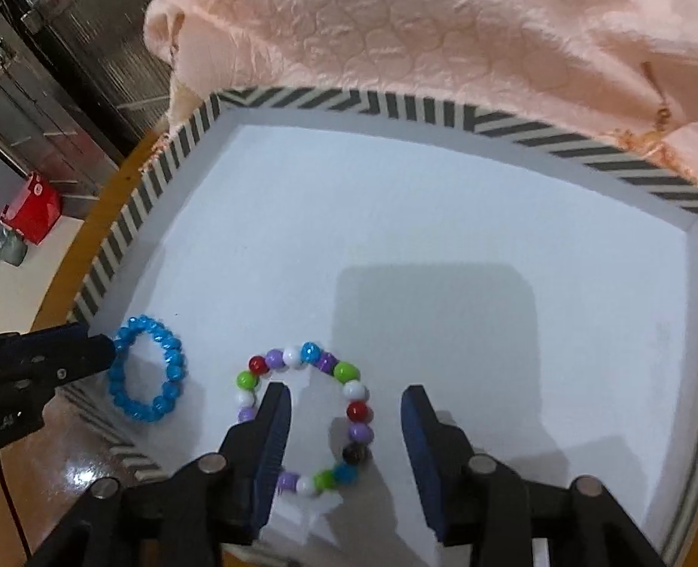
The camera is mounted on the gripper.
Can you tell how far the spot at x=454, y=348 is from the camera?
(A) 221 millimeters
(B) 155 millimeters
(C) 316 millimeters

B

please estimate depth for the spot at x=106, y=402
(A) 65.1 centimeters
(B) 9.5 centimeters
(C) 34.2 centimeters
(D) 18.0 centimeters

D

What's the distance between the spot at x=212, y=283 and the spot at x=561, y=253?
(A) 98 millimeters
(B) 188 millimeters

B

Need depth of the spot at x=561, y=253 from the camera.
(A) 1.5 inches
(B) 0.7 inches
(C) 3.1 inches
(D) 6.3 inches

D

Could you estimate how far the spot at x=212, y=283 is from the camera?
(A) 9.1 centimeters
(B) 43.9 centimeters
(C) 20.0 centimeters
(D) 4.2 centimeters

C

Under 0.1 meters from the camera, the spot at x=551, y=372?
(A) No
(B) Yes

A

